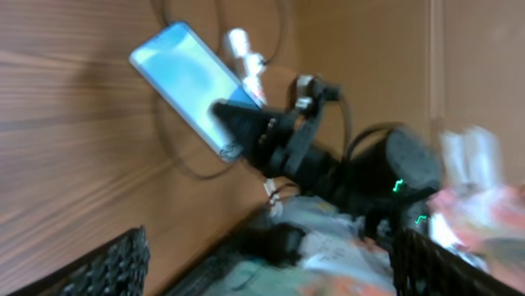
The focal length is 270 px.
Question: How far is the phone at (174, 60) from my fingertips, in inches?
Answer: about 9.8in

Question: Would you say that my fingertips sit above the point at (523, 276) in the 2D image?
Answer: yes

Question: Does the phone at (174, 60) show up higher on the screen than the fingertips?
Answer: yes

